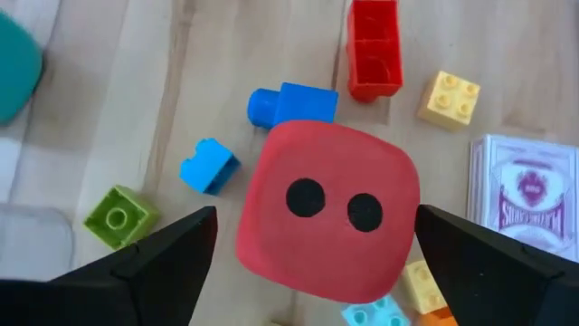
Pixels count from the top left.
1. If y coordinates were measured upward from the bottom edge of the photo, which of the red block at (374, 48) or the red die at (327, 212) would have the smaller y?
the red die
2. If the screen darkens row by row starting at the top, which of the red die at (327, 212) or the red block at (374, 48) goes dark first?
the red block
